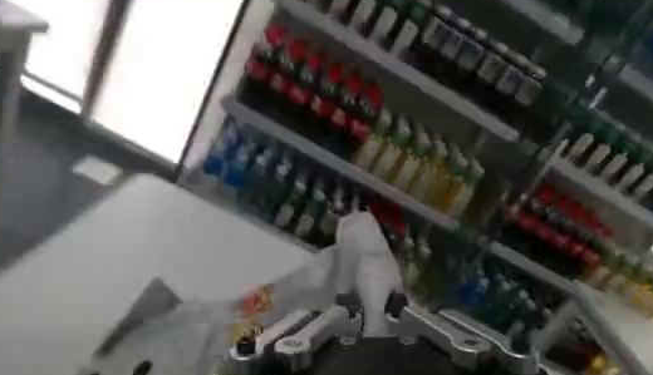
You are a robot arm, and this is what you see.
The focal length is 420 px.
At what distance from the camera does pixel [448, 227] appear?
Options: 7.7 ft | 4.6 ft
4.6 ft
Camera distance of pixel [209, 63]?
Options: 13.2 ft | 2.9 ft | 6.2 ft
6.2 ft
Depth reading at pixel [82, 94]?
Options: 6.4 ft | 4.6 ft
6.4 ft
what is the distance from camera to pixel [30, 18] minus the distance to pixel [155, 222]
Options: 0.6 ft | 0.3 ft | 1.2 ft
1.2 ft
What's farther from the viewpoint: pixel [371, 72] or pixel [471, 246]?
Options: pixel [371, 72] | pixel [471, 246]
pixel [371, 72]
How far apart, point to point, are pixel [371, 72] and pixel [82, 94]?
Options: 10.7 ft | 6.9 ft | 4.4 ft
4.4 ft
